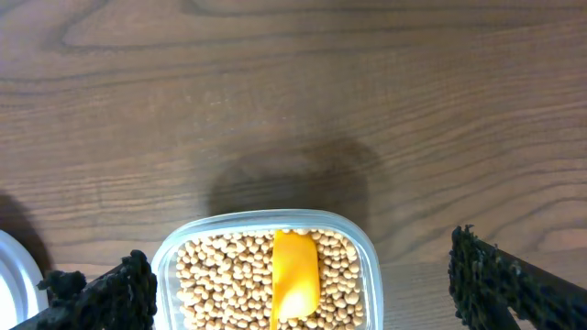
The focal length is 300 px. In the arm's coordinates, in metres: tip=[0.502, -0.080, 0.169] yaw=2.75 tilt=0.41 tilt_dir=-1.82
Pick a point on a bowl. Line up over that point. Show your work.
Bowl: at (270, 219)
Spot straight below the gripper: (301, 210)
Error right in the picture: about -0.022 m
Error up in the picture: about -0.007 m
Picture right, in the arm's axes = (cos(yaw), sin(yaw)) = (cos(2.75), sin(2.75)) = (-0.924, 0.382)
Picture up, in the arm's axes = (-sin(yaw), cos(yaw)) = (-0.382, -0.924)
Move = error right * picture right + error up * picture up = -0.022 * (-0.924, 0.382) + (-0.007) * (-0.382, -0.924) = (0.023, -0.002) m
New position = tip + move = (0.502, -0.080) + (0.023, -0.002) = (0.525, -0.082) m
Distance to move = sqrt(0.023^2 + (-0.002)^2) = 0.023 m
Lined up before moving (within 0.02 m)? 0.023 >= 0.02, so no
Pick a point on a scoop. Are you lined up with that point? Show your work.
Scoop: at (296, 278)
Spot straight below the gripper: (301, 210)
Error right in the picture: about -0.003 m
Error up in the picture: about -0.047 m
Picture right, in the arm's axes = (cos(yaw), sin(yaw)) = (cos(2.75), sin(2.75)) = (-0.924, 0.382)
Picture up, in the arm's axes = (-sin(yaw), cos(yaw)) = (-0.382, -0.924)
Move = error right * picture right + error up * picture up = -0.003 * (-0.924, 0.382) + (-0.047) * (-0.382, -0.924) = (0.021, 0.042) m
New position = tip + move = (0.502, -0.080) + (0.021, 0.042) = (0.523, -0.038) m
Distance to move = sqrt(0.021^2 + 0.042^2) = 0.047 m
Lined up (within 0.02 m)? 0.047 >= 0.02, so no
